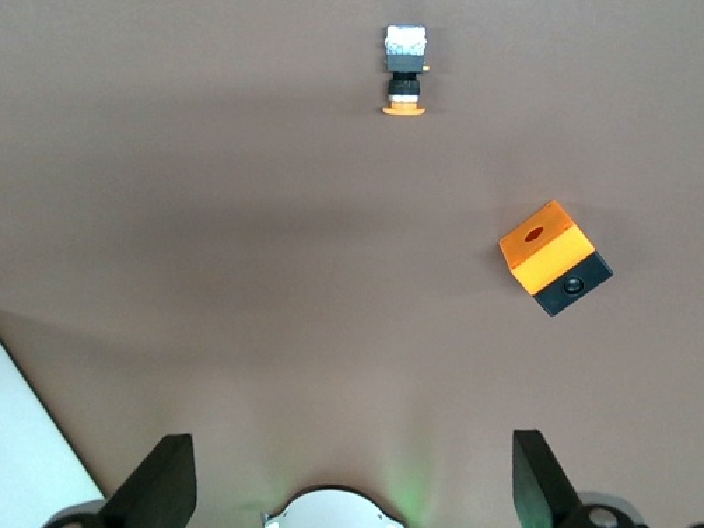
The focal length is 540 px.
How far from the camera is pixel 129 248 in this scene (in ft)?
1.95

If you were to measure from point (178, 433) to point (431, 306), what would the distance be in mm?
361

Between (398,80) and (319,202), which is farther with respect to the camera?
(319,202)

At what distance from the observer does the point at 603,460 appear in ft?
2.15

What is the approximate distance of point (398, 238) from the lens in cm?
56.0

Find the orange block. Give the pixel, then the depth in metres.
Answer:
(552, 256), 0.473 metres

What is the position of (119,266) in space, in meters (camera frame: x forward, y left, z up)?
(0.603, 0.250, -0.003)

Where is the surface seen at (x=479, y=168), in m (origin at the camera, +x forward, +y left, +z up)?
(0.521, -0.125, 0.093)

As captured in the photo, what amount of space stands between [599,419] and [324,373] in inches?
13.12

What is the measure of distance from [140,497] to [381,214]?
1.463 feet

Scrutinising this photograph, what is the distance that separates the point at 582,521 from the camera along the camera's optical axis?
0.340 feet

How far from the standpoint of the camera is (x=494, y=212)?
0.54m

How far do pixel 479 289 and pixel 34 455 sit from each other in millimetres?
540

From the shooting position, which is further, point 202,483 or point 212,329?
point 202,483

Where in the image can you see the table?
[150,115]

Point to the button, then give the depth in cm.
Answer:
(406, 73), 47.9 cm

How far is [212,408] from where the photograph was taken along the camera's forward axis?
2.217 ft

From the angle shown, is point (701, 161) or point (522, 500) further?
point (701, 161)

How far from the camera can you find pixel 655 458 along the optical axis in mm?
649

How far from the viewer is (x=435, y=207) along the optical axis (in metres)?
0.54
